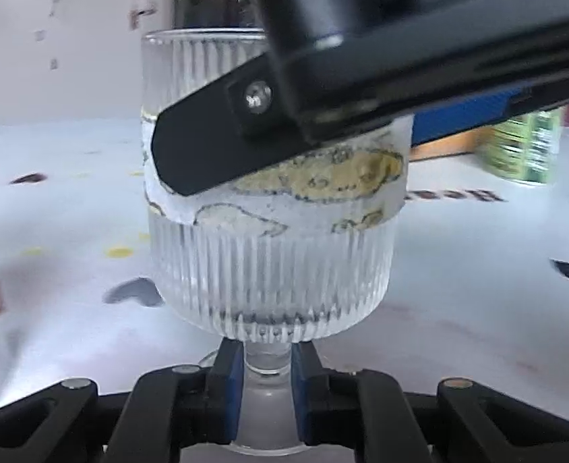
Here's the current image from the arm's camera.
Distance between the white table located at 505,299 and the green can located at 528,150 please About 9.9 inches.
How far off is the green can located at 528,150 from whoever took this picture? About 17.6 inches.
If I'm looking through this camera, how far away is the white table located at 505,299? About 10.1 inches.
